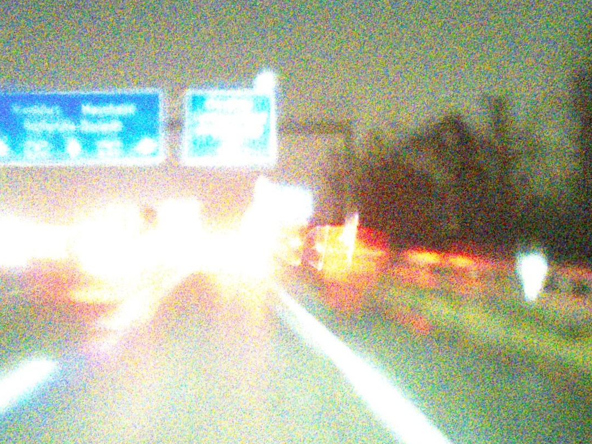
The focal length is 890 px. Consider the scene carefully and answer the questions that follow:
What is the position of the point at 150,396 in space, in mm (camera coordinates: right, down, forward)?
(-1429, 1634, 8681)

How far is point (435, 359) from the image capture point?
1173 centimetres

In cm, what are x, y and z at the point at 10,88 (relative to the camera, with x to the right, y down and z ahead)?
(-1462, -654, 4519)

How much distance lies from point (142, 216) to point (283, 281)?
26.2 feet

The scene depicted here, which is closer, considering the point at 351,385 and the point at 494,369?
the point at 351,385

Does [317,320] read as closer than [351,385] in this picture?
No

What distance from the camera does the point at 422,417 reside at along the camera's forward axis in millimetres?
7886

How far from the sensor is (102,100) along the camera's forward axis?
150 feet

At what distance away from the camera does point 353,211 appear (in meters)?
46.8

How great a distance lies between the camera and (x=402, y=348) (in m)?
13.0

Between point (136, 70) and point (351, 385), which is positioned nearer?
point (351, 385)

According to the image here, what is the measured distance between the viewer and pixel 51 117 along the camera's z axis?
4541cm

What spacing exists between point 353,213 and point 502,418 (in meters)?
38.9

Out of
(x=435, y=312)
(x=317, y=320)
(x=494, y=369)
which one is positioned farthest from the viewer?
(x=435, y=312)

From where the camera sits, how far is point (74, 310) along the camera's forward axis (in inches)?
1779

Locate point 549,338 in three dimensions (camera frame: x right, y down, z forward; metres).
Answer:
(3.66, 1.61, 13.06)

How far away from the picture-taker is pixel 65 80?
4533 cm

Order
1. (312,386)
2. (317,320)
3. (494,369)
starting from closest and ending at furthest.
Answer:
(312,386)
(494,369)
(317,320)

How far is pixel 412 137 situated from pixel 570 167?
51.5 feet

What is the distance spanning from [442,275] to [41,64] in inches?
1194

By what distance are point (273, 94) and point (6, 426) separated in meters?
39.9

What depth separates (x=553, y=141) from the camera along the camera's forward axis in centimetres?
2517

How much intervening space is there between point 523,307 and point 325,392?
769cm
